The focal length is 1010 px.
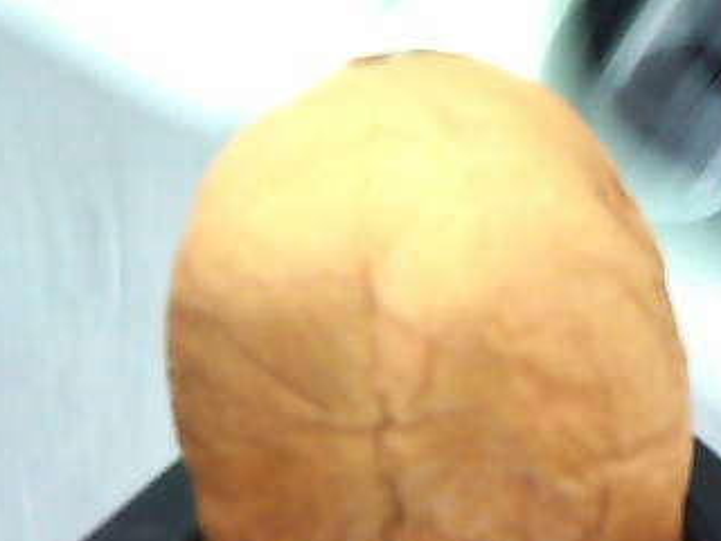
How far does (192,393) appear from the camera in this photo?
8.6 cm

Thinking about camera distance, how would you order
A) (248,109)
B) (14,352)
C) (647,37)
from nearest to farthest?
(647,37), (248,109), (14,352)

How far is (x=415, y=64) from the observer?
91 mm

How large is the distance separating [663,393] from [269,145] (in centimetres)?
3.9

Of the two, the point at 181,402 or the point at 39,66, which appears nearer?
the point at 181,402

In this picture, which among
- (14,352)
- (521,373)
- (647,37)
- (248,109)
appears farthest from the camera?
(14,352)

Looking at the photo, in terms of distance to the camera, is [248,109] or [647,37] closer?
[647,37]

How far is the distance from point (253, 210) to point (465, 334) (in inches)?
0.80

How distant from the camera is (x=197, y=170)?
0.250 meters

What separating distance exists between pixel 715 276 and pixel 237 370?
0.127 m

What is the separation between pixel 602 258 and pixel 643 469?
18mm

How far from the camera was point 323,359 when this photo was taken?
0.080 meters

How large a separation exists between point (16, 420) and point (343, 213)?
0.712 feet

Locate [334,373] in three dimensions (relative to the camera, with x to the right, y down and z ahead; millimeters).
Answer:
(-2, 8, 80)

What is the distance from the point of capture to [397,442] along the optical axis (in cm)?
7.9

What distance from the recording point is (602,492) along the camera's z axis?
0.081 meters

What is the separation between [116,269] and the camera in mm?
260

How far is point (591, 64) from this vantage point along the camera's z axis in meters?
0.175

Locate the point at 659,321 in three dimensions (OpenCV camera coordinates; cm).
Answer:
(2.5, 0.4, 8.5)

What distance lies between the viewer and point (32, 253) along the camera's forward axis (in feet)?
0.858

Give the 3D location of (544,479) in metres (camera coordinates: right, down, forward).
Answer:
(0.014, 0.016, 0.080)

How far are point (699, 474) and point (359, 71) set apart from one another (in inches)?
2.04

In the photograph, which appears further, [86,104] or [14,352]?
[14,352]
